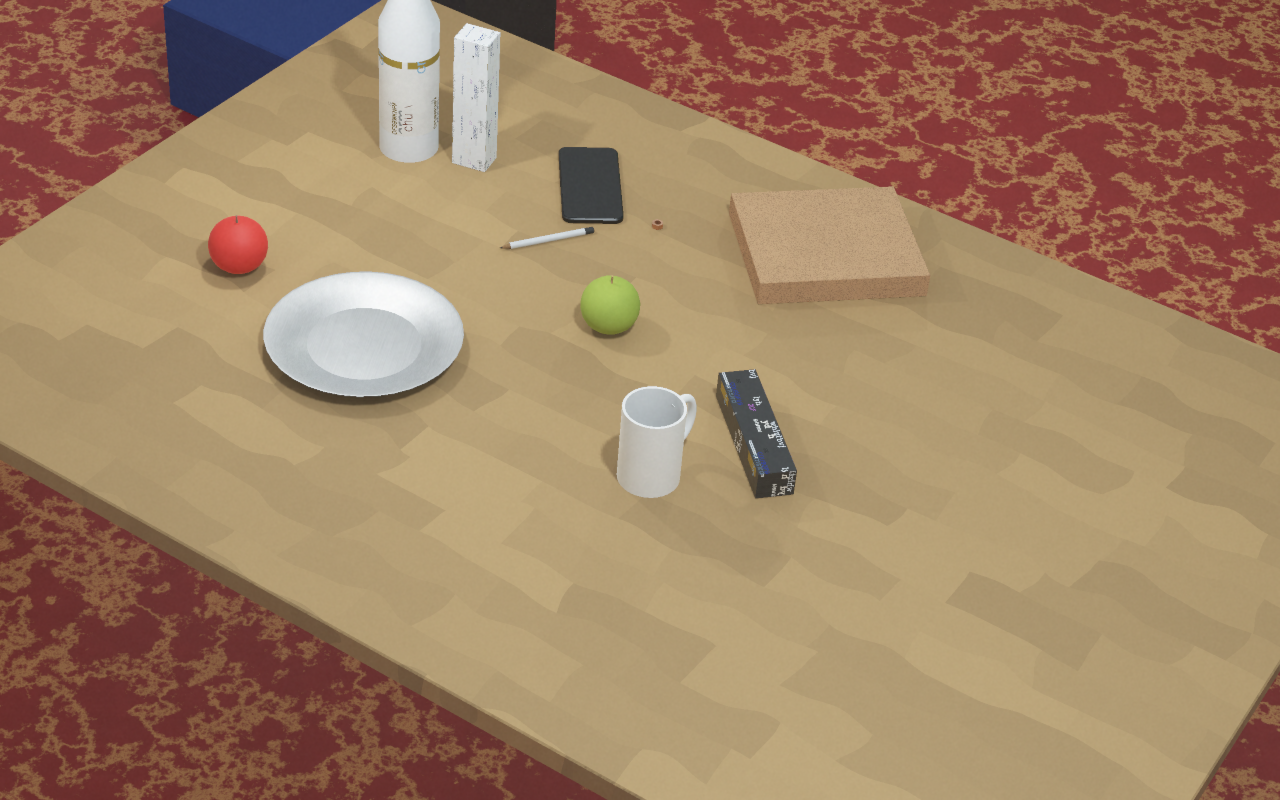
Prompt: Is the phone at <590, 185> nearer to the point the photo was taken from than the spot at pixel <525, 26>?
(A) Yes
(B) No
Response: (A)

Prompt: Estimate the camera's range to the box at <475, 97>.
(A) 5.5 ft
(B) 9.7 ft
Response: (B)

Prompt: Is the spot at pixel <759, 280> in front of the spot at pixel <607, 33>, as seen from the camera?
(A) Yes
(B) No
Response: (A)

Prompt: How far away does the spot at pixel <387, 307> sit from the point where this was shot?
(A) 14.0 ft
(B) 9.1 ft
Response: (B)

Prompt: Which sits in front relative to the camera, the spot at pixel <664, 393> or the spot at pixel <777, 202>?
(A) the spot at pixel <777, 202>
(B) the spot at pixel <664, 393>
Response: (B)

